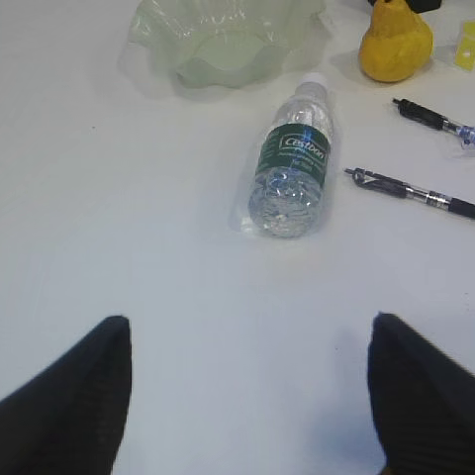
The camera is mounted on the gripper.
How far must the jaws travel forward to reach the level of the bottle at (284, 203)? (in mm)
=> About 262 mm.
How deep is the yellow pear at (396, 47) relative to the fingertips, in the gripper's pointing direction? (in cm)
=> About 41.8 cm.
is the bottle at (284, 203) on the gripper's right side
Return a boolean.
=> True
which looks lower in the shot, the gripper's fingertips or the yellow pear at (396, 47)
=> The gripper's fingertips.
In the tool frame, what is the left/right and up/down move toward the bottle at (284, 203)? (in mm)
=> 31 mm right; 52 mm down.
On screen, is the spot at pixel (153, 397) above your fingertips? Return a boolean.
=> False.
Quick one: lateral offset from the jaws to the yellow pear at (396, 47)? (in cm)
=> 15.1 cm right.
